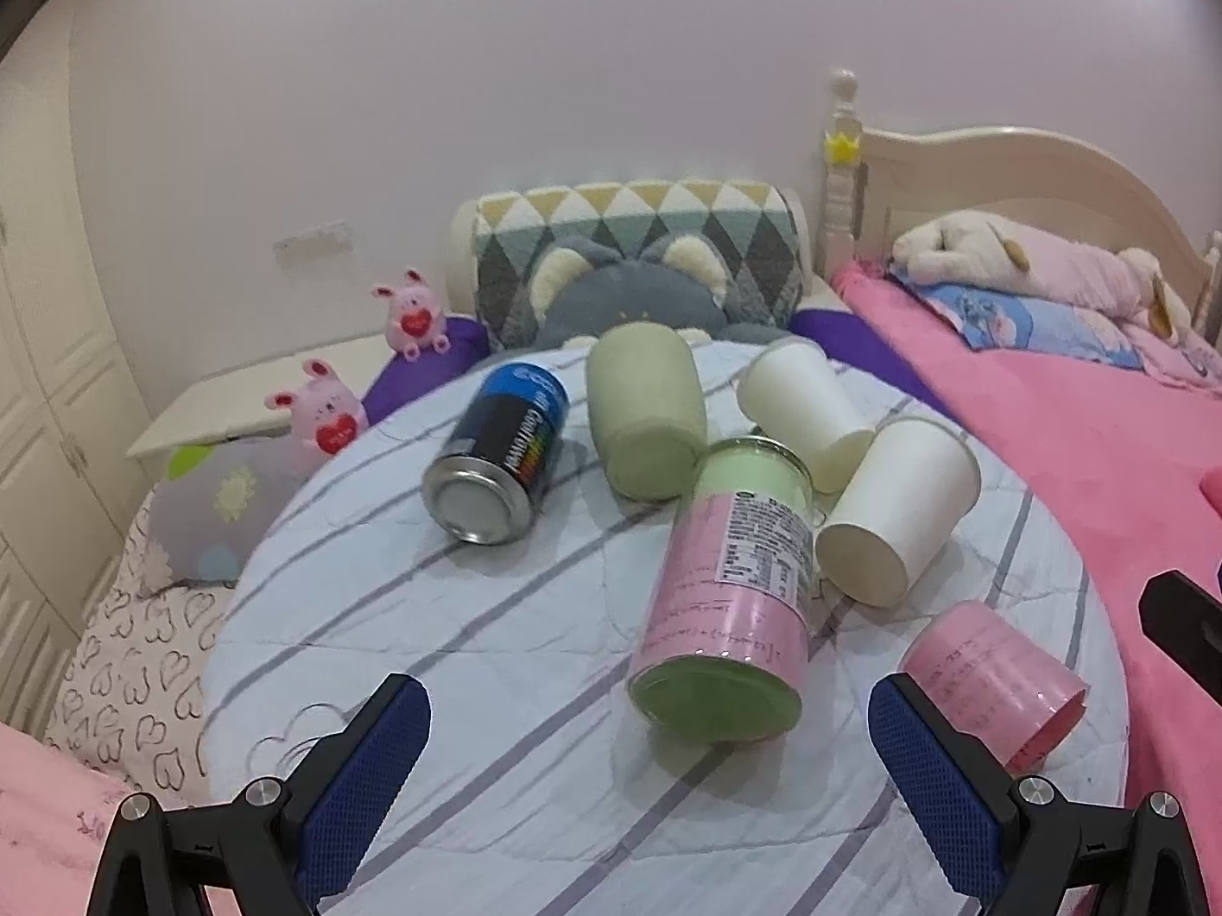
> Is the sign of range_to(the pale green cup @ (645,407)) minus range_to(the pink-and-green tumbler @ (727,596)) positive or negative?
positive
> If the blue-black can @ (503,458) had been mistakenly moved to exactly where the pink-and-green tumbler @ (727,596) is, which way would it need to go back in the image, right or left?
left
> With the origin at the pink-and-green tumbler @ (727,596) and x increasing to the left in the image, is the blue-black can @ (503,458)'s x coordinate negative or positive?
positive
